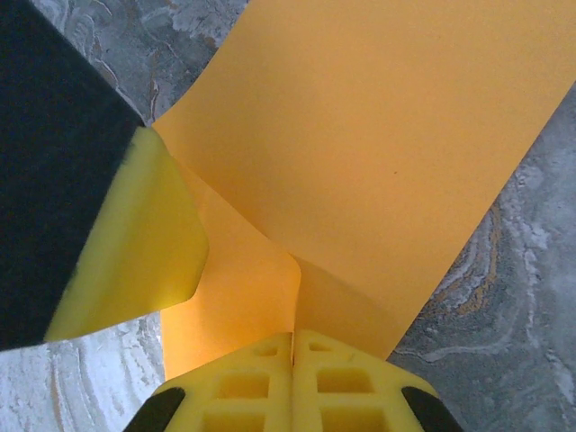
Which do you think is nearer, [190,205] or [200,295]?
[190,205]

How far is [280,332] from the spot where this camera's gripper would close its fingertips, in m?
0.006

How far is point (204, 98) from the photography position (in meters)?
0.117

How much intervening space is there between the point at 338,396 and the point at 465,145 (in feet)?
0.234

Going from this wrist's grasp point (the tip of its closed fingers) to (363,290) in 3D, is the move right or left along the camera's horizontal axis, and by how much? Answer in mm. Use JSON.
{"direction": "right", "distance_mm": 19}

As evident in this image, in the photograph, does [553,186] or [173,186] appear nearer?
[173,186]

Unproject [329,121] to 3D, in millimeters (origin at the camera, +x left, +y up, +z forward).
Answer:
(-12, 28, 105)

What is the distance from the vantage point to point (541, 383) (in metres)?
0.081

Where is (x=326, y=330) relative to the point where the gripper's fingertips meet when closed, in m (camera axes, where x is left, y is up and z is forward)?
(-0.009, 0.004, 0.002)

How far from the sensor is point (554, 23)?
92 millimetres

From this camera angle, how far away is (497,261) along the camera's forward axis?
8.8 centimetres

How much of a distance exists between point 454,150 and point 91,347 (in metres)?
0.127

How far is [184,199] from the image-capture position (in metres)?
0.071

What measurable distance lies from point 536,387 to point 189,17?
153 mm

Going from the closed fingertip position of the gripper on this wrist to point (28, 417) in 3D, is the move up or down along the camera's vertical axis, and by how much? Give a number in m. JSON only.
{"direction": "down", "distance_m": 0.031}

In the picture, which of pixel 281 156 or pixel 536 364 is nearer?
pixel 536 364

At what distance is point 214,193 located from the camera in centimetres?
11.1

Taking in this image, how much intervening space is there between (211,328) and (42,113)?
0.072 meters

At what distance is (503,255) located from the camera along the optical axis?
0.088 m

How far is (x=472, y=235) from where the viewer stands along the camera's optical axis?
90 mm

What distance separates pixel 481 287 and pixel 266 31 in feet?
0.328

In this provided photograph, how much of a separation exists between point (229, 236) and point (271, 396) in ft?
0.177

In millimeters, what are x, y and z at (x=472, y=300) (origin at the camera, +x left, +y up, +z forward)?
(-46, -21, 88)

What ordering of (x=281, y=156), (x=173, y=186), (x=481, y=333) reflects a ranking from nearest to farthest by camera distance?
1. (x=173, y=186)
2. (x=481, y=333)
3. (x=281, y=156)

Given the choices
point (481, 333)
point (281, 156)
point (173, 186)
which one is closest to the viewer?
point (173, 186)

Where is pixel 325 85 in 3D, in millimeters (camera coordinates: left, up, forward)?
(-11, 40, 107)

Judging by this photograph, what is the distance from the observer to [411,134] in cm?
9.8
